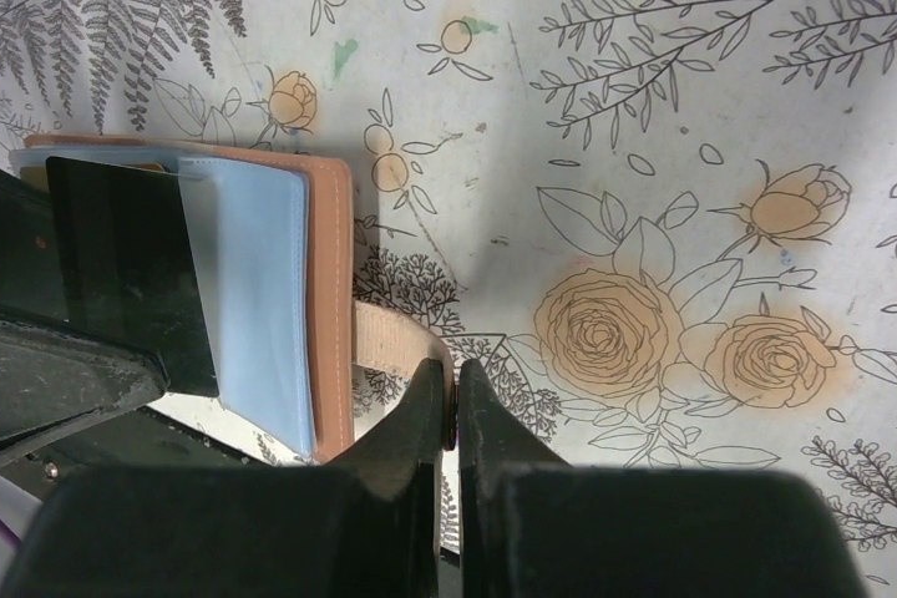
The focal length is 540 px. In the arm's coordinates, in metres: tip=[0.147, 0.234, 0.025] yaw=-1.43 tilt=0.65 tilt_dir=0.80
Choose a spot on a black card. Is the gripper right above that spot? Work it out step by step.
Black card: pixel (132, 293)
Going straight down, the gripper lands at: (482, 340)
Error right in the image ≈ -0.119 m
Error up in the image ≈ 0.009 m
Image right, in the arm's axes = (cos(yaw), sin(yaw)) = (cos(-1.43), sin(-1.43)) = (0.140, -0.990)
Image up, in the arm's axes = (-sin(yaw), cos(yaw)) = (0.990, 0.140)
Move = error right · image right + error up · image up = -0.119 · (0.140, -0.990) + 0.009 · (0.990, 0.140) = (-0.008, 0.119) m
Target = tip + move = (0.147, 0.234) + (-0.008, 0.119) = (0.139, 0.353) m
Length of the move = √((-0.008)² + 0.119²) = 0.119 m
Lined up (within 0.02 m)? 0.119 ≥ 0.02, so no
